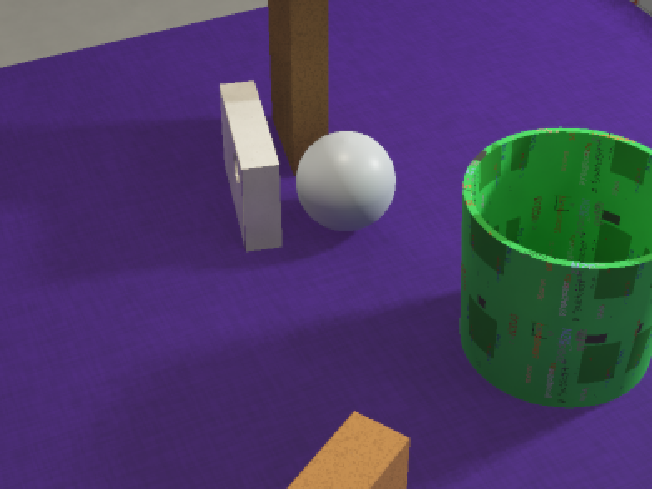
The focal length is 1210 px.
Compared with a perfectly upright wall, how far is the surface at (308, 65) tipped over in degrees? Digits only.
0
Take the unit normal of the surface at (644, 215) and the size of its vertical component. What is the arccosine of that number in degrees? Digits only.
87
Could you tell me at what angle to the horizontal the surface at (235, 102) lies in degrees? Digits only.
1
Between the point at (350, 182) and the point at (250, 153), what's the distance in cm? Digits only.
7
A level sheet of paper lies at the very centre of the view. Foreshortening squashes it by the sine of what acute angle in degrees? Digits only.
40
